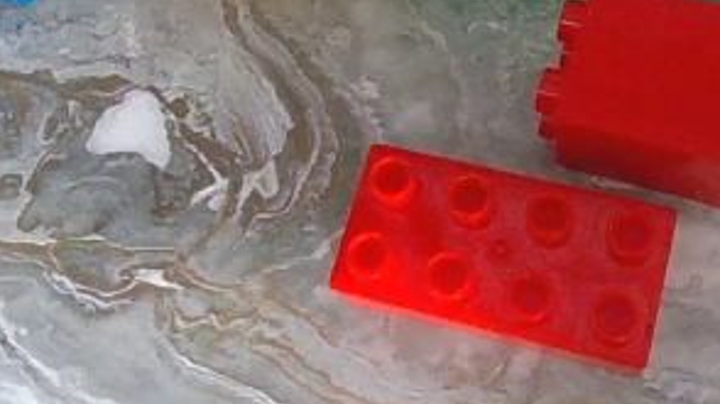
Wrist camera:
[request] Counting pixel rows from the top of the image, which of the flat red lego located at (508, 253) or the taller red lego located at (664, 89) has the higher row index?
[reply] The flat red lego.
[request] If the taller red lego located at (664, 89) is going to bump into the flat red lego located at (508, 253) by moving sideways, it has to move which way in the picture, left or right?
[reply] Left.
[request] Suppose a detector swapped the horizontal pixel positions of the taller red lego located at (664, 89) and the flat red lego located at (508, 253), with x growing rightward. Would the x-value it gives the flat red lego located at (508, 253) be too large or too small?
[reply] Too large.
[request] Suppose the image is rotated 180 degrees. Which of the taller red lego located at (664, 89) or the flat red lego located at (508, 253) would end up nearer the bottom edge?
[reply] The taller red lego.
